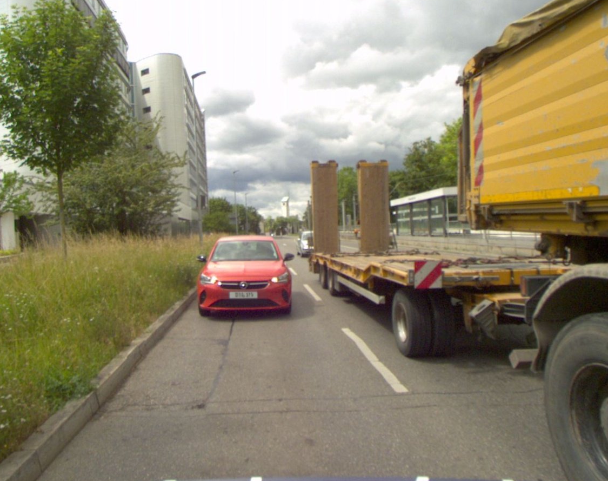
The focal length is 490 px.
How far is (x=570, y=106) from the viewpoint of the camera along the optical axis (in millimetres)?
2492

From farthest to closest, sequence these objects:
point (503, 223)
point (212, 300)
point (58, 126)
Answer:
1. point (58, 126)
2. point (212, 300)
3. point (503, 223)

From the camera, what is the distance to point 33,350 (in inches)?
212

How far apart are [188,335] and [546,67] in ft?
21.6

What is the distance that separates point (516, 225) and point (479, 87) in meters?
1.02

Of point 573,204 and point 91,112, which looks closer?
point 573,204

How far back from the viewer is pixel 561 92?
2.57 meters

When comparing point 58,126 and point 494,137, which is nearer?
point 494,137

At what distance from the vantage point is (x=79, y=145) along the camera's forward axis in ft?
37.3

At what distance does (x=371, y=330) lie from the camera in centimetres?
821

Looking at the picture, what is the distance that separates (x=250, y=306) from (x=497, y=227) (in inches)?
220

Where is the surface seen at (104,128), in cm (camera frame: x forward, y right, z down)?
(1075, -457, -254)

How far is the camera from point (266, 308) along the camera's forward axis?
28.3 feet

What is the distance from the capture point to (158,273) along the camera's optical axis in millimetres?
11000

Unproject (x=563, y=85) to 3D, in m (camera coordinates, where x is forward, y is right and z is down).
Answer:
(2.54, 1.26, -0.76)

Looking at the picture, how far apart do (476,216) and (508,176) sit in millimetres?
469

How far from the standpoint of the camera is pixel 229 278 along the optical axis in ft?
28.1

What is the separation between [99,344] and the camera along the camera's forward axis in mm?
5709

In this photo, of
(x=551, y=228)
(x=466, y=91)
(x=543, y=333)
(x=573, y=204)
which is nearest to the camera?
(x=573, y=204)

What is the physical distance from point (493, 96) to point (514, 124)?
313mm

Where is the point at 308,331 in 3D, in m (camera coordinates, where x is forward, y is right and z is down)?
(8.18, 0.04, 1.50)

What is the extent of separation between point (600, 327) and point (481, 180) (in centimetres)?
114
